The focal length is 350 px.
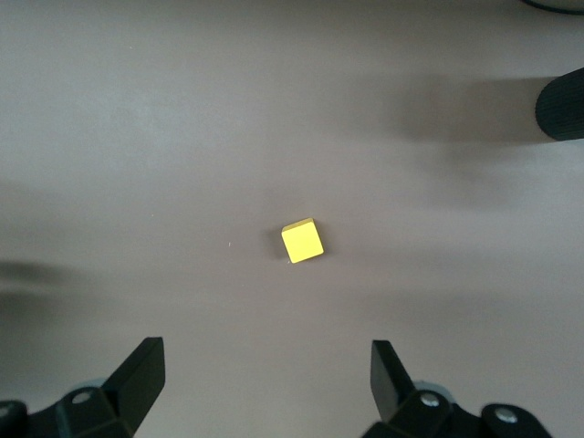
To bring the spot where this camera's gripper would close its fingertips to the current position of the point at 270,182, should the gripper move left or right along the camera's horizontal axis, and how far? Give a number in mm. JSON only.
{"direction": "left", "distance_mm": 26}

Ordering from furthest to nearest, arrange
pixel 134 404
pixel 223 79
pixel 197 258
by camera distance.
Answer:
pixel 197 258
pixel 223 79
pixel 134 404

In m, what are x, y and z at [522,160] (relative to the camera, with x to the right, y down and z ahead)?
(0.349, -0.092, 0.536)

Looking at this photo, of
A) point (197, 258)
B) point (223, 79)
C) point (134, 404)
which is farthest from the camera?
point (197, 258)

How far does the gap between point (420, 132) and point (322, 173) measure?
160mm

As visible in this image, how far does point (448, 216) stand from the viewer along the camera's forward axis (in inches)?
21.66

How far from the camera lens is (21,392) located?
606mm

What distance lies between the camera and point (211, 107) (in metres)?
0.535

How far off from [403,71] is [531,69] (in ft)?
0.620

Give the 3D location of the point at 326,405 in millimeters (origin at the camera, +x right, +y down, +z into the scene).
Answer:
(54, 316, 599)

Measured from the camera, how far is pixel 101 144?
54.6cm

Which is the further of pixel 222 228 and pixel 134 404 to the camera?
pixel 222 228

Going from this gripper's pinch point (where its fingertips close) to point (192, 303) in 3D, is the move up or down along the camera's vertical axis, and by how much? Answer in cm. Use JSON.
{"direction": "down", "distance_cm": 7.6}

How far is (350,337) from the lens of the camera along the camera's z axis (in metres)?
0.581

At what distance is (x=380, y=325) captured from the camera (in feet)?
1.892

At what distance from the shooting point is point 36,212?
1.846 feet

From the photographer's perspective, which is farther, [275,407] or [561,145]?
[275,407]

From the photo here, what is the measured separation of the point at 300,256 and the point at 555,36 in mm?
491

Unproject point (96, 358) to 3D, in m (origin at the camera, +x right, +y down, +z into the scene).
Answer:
(-0.337, 0.234, 0.595)

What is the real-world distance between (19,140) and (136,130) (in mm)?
187

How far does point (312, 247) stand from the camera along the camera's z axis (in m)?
0.510

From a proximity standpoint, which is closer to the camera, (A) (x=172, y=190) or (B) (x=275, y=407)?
(A) (x=172, y=190)

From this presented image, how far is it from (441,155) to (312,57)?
24.4cm

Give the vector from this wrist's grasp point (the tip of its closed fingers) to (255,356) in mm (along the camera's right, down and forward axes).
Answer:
(-55, 168, 425)

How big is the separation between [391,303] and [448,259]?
0.114m

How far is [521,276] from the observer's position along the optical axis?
560 millimetres

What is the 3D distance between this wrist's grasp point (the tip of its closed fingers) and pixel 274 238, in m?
0.399
